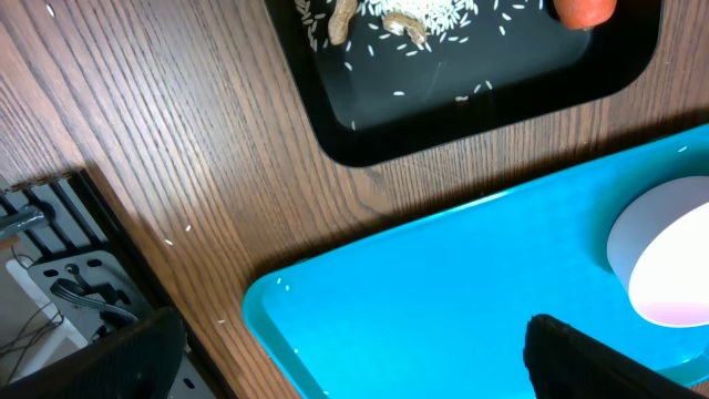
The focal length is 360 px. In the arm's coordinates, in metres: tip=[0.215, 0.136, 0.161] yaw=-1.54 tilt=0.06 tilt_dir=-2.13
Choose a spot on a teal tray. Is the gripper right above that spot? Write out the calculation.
Teal tray: at (390, 319)
Going straight down, the gripper lands at: (343, 137)
Offset right in the picture ~ 0.043 m
Offset up in the picture ~ -0.177 m
Picture right, in the arm's axes = (cos(yaw), sin(yaw)) = (cos(-1.54), sin(-1.54)) = (0.031, -1.000)
Picture up, in the arm's axes = (-sin(yaw), cos(yaw)) = (1.000, 0.031)
Move = offset right * picture right + offset up * picture up = 0.043 * (0.031, -1.000) + (-0.177) * (1.000, 0.031) = (-0.176, -0.048) m
New position = tip + move = (0.215, 0.136) + (-0.176, -0.048) = (0.039, 0.088) m
Distance to move = sqrt((-0.176)**2 + (-0.048)**2) = 0.182 m
Lined up (within 0.02 m)? 0.182 >= 0.02, so no
